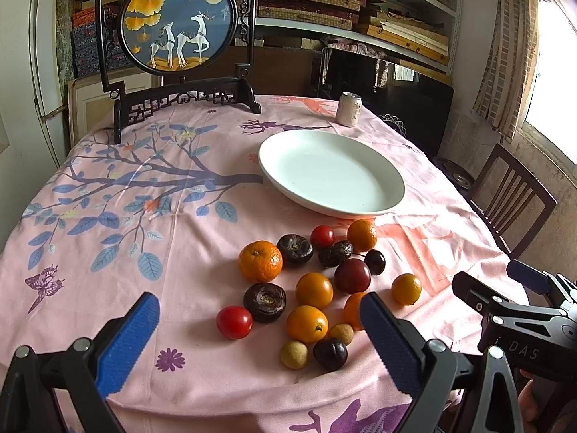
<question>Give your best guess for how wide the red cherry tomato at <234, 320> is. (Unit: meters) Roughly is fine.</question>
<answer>0.03</answer>
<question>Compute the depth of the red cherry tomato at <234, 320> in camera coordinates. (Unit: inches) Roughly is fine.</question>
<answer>8</answer>
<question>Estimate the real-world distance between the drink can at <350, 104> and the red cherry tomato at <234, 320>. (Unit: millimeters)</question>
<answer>606</answer>
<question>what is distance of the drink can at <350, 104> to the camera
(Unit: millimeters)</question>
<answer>568</answer>
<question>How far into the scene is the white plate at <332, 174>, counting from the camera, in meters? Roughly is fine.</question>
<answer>0.41</answer>
